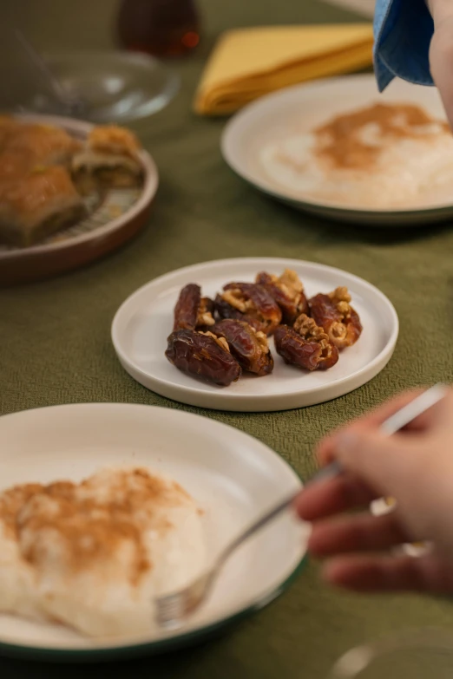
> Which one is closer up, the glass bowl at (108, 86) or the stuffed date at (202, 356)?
stuffed date
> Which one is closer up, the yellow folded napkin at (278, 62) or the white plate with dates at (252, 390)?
white plate with dates
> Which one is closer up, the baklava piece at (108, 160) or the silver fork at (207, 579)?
silver fork
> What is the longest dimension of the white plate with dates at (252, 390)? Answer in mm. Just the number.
167
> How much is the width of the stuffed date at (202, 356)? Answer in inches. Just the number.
1.0
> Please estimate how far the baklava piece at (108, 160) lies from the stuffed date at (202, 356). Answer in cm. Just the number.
26.6
